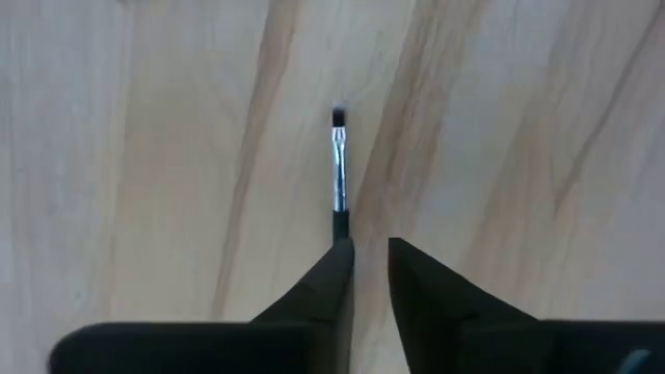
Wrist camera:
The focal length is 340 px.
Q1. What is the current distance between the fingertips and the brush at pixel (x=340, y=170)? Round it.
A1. Around 3 centimeters, I'd say.

